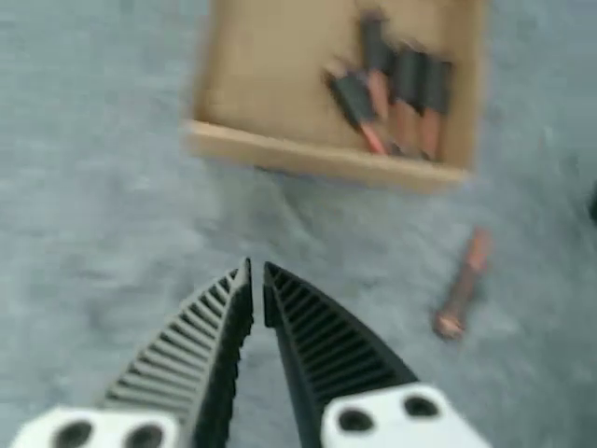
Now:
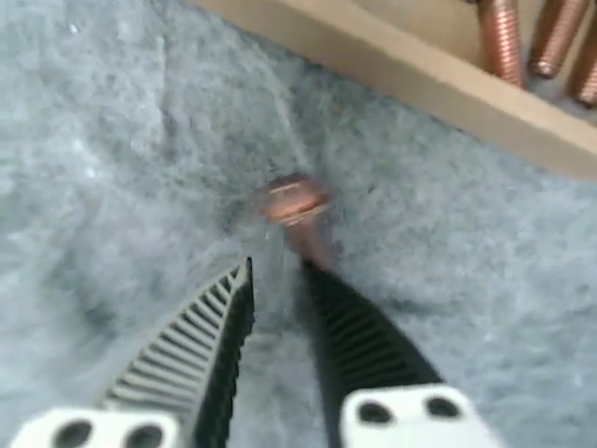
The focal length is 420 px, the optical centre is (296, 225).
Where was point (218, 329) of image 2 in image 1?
on the gripper
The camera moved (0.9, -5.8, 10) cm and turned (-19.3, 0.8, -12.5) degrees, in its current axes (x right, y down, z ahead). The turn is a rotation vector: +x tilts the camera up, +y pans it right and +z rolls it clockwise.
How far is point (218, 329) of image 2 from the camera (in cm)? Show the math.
In image 1: it moves with the camera, so can't triangulate
Estimated depth ~ 10.3 cm
